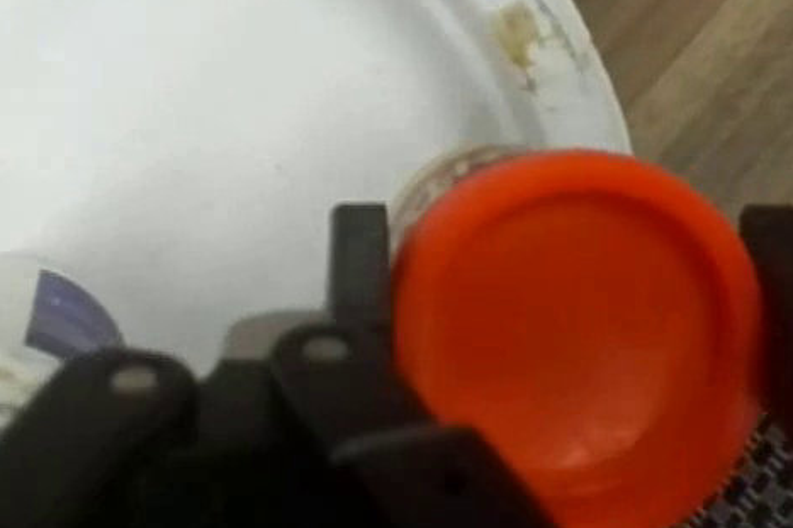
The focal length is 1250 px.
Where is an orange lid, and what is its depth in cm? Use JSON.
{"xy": [574, 291], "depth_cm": 15.4}
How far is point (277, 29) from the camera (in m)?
0.230
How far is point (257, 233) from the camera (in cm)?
23.7
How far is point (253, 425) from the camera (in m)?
0.119
